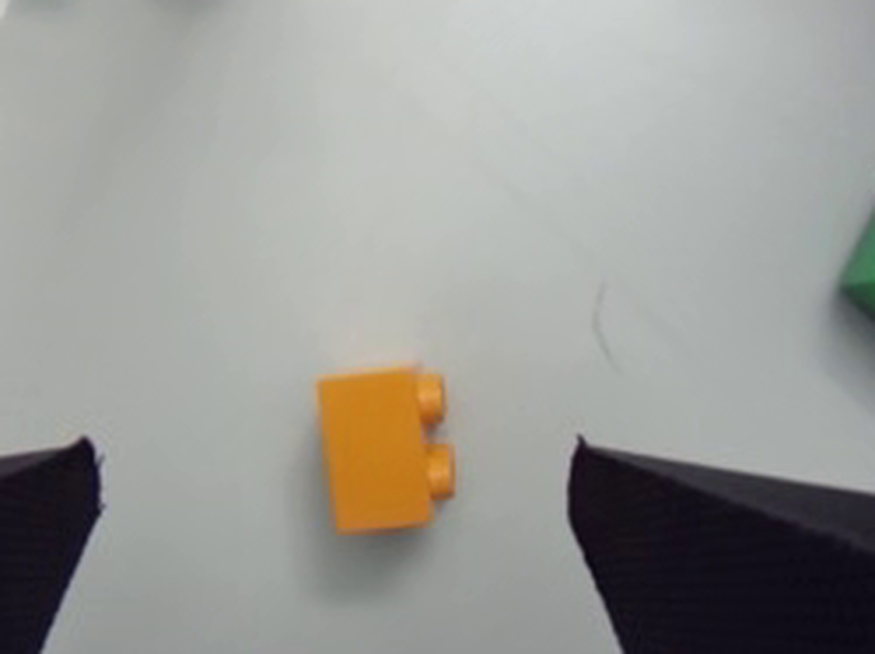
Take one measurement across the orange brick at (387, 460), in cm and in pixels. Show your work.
Actual span ~ 3.2 cm
Opposite edges: (377, 368), (395, 528)
Apparent span = sqrt((395 - 377)**2 + (528 - 368)**2) = 161 px
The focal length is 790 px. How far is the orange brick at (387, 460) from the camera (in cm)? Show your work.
Depth = focal length * actual span / apparent span = 790 * 3.2 / 161 = 15.7 cm
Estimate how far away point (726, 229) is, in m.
0.172
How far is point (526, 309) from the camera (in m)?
0.179
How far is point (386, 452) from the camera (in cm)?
15.2
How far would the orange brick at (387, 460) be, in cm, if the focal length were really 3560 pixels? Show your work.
Depth = focal length * actual span / apparent span = 3560 * 3.2 / 161 = 70.8 cm
